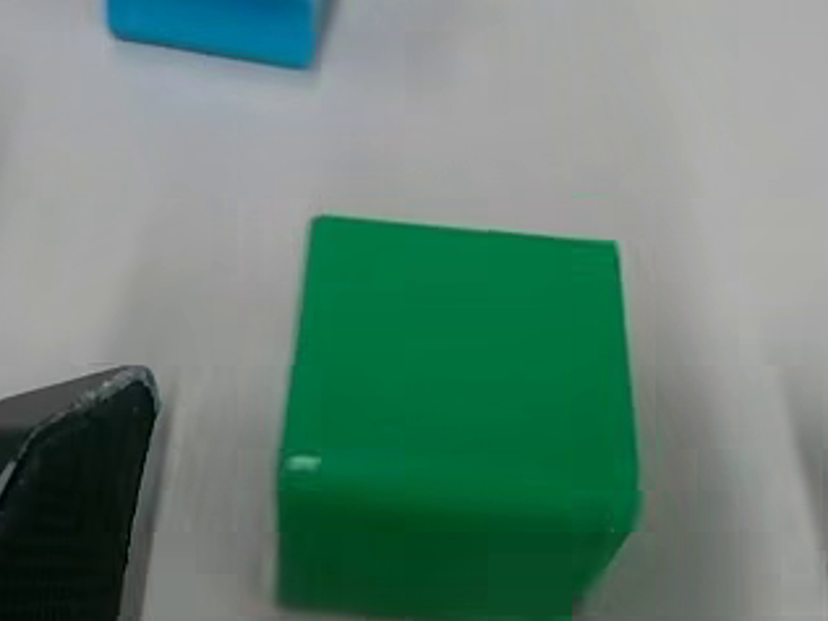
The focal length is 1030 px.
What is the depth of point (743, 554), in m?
0.11
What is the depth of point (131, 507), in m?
0.10
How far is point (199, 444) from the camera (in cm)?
10.6
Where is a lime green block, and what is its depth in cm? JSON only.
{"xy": [461, 429], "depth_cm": 8.0}
